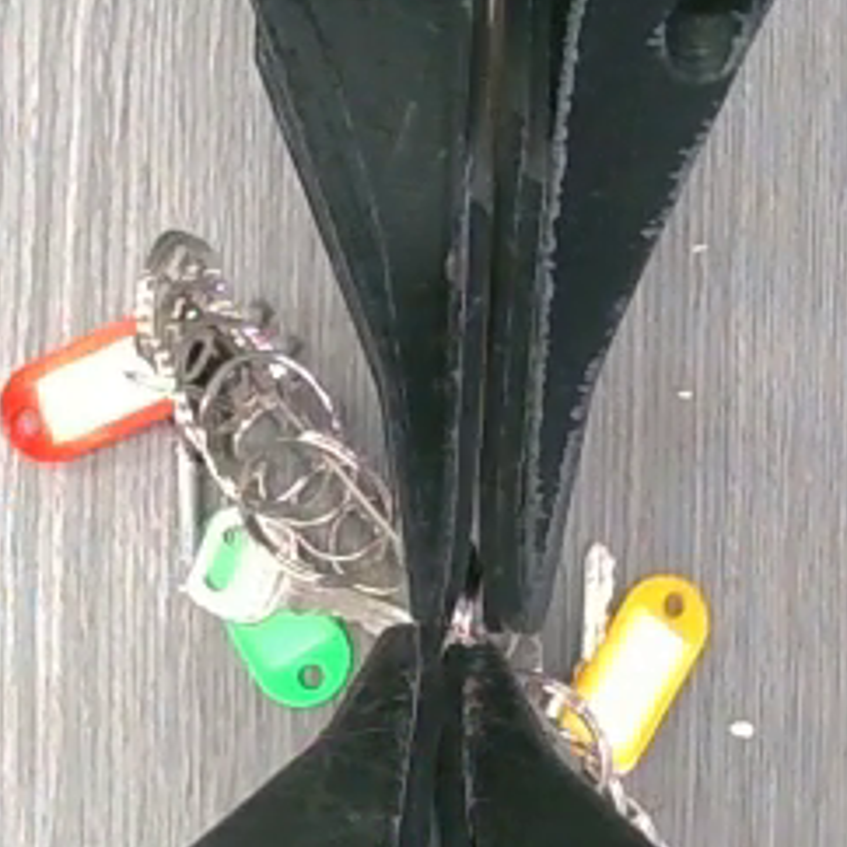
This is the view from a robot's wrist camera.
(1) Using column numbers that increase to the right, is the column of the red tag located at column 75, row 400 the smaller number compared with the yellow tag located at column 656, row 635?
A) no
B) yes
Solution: B)
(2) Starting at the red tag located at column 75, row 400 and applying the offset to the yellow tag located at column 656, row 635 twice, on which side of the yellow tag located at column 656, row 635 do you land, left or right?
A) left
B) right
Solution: B)
